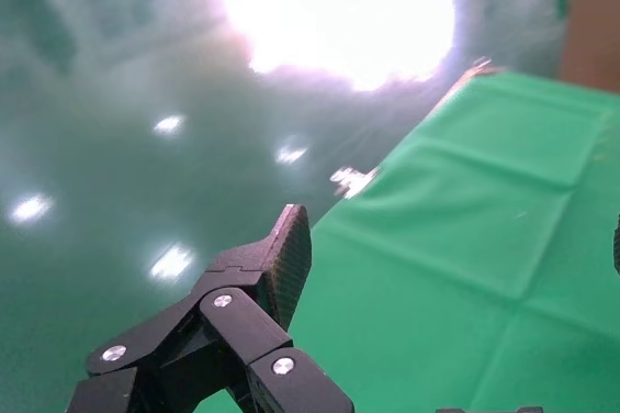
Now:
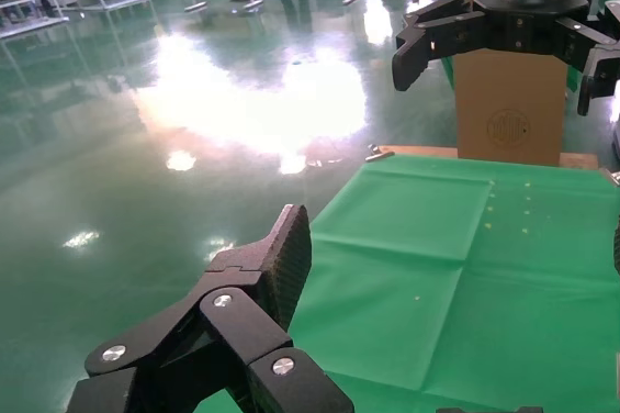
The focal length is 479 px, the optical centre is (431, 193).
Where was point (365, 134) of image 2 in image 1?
[455, 56]
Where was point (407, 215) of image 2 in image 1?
[514, 134]
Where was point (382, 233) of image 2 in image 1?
[487, 147]
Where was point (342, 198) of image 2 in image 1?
[448, 107]
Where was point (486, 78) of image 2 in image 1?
[603, 7]
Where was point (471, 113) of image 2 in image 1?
[578, 44]
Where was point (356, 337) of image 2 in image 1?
[458, 241]
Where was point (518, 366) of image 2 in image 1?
out of view
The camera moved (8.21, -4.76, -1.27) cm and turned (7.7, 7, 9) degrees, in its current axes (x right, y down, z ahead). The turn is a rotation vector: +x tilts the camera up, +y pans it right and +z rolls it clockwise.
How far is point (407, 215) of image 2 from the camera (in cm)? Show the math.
Same point in image 1: (514, 134)
Lens distortion: small
With the camera's turn undone = (514, 134) rotated by (-7.7, -7, -9) degrees = (449, 191)
Shift in x = 449 - 407 = 42 px
Pixels from centre = 449 - 431 = 18 px
Depth = (focal length × move right - pixels from centre × move ahead) / shift = (479 × 8.21 - 18 × (-1.27)) / 42 = (3932.59 - (-22.86)) / 42 = 3955.45 / 42 = 94.2 cm
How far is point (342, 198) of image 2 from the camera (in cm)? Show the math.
Same point in image 1: (448, 107)
Lens distortion: small
With the camera's turn undone = (448, 107) rotated by (-7.7, -7, -9) degrees = (381, 175)
Shift in x = 381 - 342 = 39 px
Pixels from centre = 381 - 431 = -50 px
Depth = (focal length × move right - pixels from centre × move ahead) / shift = (479 × 8.21 - (-50) × (-1.27)) / 39 = (3932.59 - 63.5) / 39 = 3869.09 / 39 = 99.2 cm
